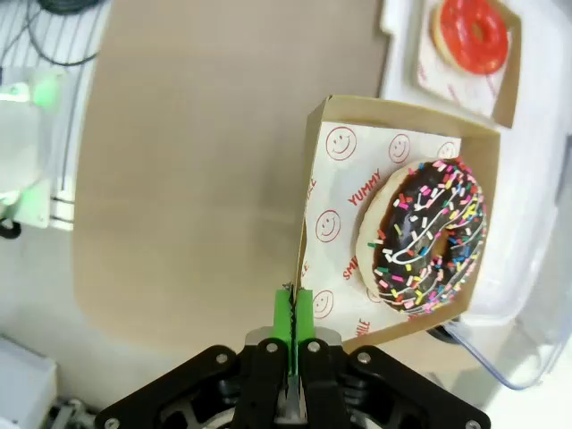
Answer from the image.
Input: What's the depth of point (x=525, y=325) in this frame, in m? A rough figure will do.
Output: 0.37 metres
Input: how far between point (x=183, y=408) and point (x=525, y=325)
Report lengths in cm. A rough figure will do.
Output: 49 centimetres
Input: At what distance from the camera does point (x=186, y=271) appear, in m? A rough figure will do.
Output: 0.31 metres
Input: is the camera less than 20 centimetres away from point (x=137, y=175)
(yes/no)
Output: no
